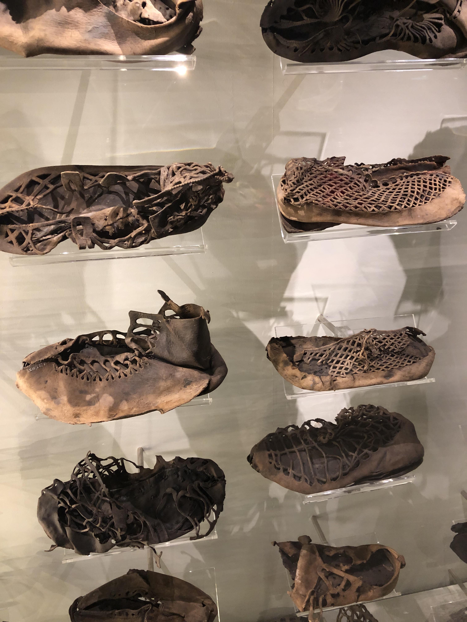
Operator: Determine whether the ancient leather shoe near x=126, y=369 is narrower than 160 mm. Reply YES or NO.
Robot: YES.
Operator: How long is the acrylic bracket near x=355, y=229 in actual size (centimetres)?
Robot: I'd put the acrylic bracket near x=355, y=229 at 21.9 cm.
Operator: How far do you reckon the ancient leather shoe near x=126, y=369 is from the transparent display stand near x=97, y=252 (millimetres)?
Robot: I'd say 143 mm.
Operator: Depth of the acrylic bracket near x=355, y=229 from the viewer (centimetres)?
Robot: Its depth is about 74.8 cm.
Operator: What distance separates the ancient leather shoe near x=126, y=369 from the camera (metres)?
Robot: Maybe 0.702 m.
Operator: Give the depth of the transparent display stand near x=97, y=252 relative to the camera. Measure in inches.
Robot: About 26.7 in.
